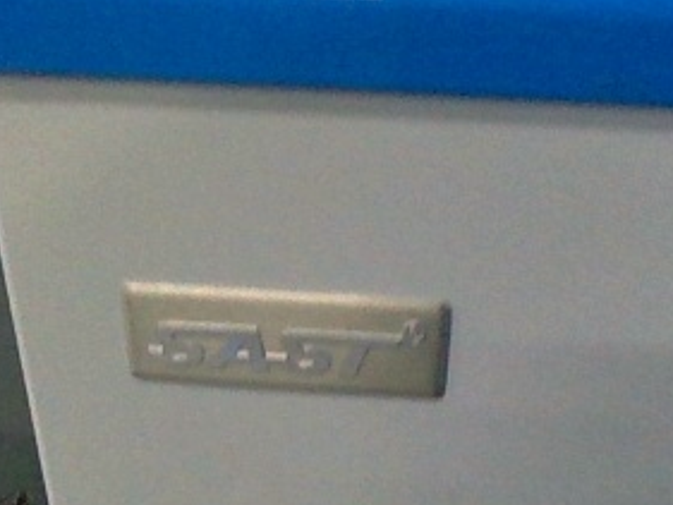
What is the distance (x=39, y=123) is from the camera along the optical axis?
0.217 m

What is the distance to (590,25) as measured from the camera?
0.191 meters

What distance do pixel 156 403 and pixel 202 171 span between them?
2.51 inches

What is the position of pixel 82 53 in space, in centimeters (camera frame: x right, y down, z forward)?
(-5.4, -4.2, 20.6)

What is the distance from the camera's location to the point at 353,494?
244 millimetres

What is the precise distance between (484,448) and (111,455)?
97 millimetres

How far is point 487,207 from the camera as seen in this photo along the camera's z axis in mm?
212

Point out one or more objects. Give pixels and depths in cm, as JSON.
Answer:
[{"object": "silver brand badge", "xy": [288, 341], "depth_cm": 23.1}]

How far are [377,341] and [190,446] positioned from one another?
58mm

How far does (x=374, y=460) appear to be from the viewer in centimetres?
24.0

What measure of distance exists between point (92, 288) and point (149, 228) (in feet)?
0.074

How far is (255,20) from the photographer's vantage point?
198 millimetres

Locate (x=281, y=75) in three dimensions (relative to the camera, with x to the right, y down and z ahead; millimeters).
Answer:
(-11, -36, 202)

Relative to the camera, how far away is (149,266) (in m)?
0.227

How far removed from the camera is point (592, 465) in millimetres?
233
